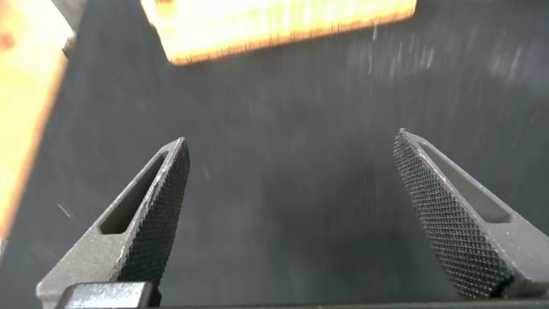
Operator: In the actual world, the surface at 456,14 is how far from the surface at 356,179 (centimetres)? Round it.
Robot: 32 centimetres.
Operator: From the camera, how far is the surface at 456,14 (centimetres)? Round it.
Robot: 40 centimetres.
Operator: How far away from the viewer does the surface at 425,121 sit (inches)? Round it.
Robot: 12 inches.
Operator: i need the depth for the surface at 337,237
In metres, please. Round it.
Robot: 0.25 metres.
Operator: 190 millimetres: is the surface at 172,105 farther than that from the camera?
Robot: Yep.
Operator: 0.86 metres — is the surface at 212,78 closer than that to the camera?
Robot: Yep.
